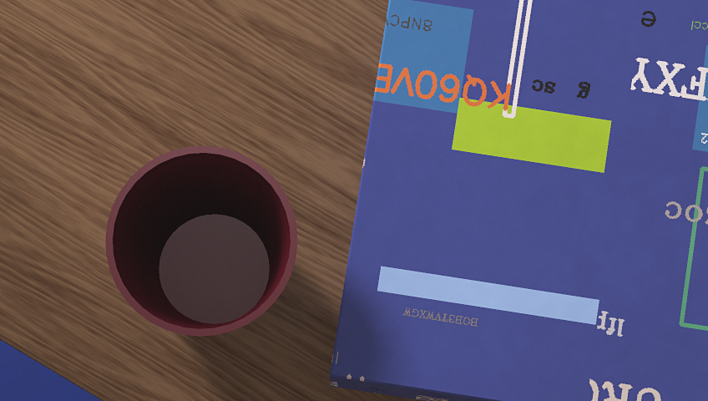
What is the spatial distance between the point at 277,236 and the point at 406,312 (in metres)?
0.065

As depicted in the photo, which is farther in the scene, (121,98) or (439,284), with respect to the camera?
(121,98)

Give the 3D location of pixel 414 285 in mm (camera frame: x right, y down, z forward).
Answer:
(26, 37, 1043)

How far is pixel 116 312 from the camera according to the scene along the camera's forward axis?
1095 mm

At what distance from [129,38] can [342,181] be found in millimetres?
119

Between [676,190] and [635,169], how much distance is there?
0.065ft

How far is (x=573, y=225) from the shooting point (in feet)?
3.434

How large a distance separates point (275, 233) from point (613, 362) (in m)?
0.157

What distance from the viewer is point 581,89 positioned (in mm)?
1056

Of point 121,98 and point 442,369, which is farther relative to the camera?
point 121,98

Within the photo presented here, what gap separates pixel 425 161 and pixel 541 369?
103 millimetres

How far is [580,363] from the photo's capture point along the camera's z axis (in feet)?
3.403

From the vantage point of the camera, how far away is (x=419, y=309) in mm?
1041

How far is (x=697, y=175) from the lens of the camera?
1.050m

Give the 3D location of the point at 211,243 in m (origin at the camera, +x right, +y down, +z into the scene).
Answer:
(-0.065, 0.020, 1.096)

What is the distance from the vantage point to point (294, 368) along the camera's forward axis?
1.091m

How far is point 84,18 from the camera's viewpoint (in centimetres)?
111.7

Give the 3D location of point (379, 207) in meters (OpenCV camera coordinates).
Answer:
(0.011, 0.003, 1.048)

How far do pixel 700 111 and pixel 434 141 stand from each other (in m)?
0.117

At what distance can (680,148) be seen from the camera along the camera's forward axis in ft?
3.452
